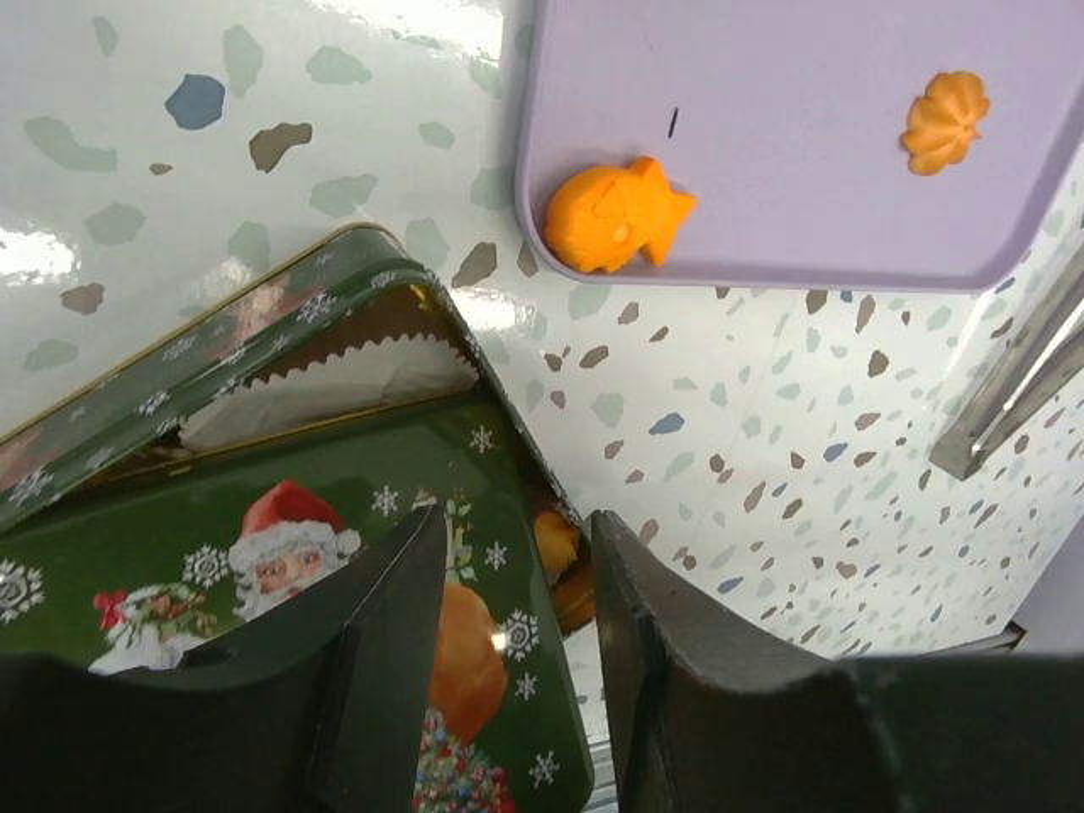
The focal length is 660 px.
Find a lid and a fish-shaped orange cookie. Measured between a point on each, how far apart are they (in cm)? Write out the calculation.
Lid: at (138, 402), depth ≈ 17.1 cm
Fish-shaped orange cookie: at (612, 212), depth ≈ 22.2 cm
Difference in the image plane ≈ 14.3 cm
Depth difference = 22.2 − 17.1 = 5.1 cm
Straight-line distance = √(difference in the image plane² + depth difference²) = √(14.3² + 5.1²) = 15.2 cm
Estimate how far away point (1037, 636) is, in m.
0.691
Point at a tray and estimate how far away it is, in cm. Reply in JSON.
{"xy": [791, 94], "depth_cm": 25.4}
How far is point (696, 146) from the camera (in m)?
0.247
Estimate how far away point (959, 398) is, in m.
0.424
